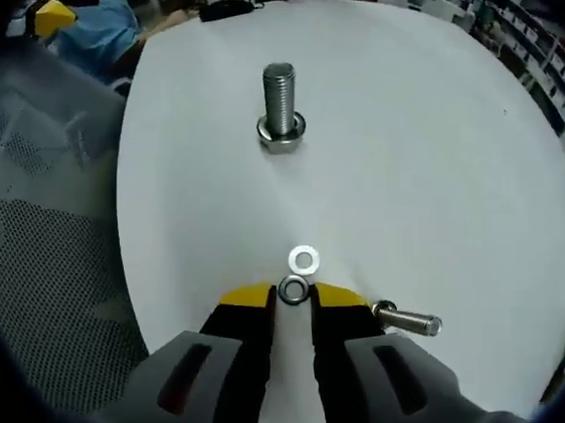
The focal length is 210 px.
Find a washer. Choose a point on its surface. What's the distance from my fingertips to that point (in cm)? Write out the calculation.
Where the fingertips would meet: pixel (301, 278), depth ≈ 12.8 cm
Washer: pixel (301, 250), depth ≈ 13.2 cm
Forward = object depth - fingertip depth = 13.2 - 12.8 = 0.4 cm
Right of the fingertips ≈ -0.1 cm
Down from the fingertips ≈ -1.8 cm
Distance = sqrt(forward^2 + right^2 + down^2) = sqrt(0.4^2 + (-0.1)^2 + (-1.8)^2) = 1.8 cm
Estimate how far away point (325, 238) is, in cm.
13.6
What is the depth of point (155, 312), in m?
0.112
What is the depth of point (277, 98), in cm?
12.1
